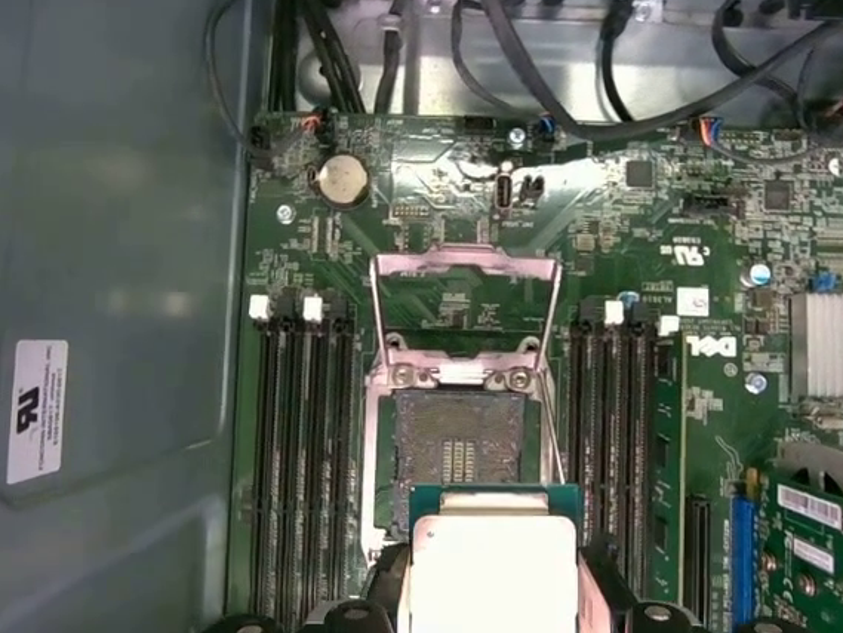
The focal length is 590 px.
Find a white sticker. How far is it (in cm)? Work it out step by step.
Location: (36, 412)
Edge pixels: (32, 478), (41, 340)
Span in the image = sqrt((41 - 32)^2 + (478 - 340)^2) = 138 px
Physical span: about 3.0 cm
Depth = focal length * physical span / span in the image = 590 * 3.0 / 138 = 12.8 cm
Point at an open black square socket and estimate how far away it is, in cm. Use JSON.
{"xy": [460, 441], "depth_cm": 23.5}
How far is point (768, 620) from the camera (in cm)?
10.7
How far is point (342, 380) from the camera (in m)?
0.23
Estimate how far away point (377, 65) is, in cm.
26.5
